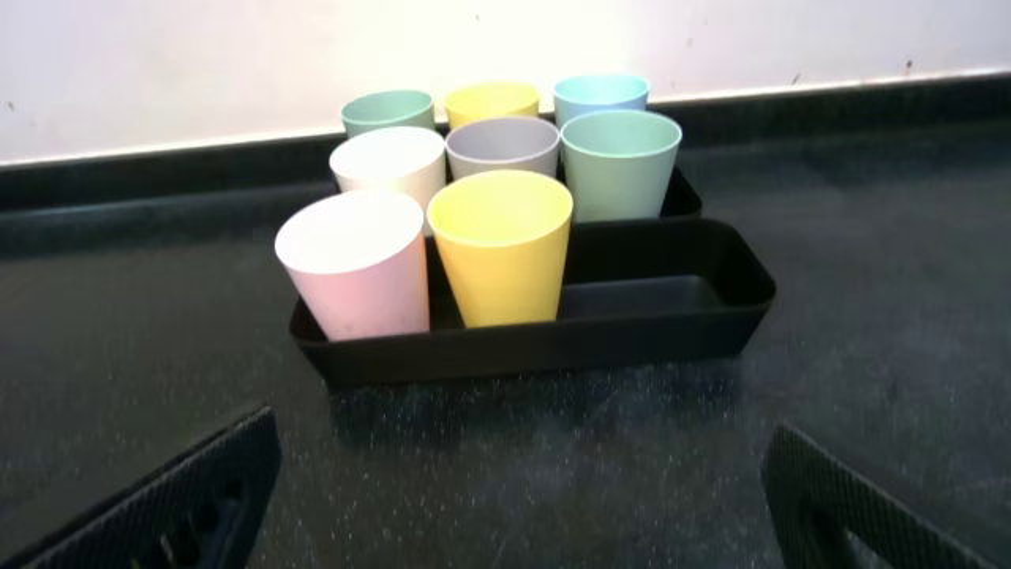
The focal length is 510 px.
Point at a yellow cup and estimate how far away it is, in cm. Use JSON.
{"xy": [499, 212], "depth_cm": 29.5}
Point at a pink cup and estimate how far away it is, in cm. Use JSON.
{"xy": [349, 245], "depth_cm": 27.9}
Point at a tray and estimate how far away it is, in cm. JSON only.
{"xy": [668, 290], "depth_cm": 32.8}
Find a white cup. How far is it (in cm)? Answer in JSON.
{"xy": [390, 158], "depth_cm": 34.5}
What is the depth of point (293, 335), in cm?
26.7
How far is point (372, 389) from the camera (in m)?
0.291
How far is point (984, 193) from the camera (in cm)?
39.8
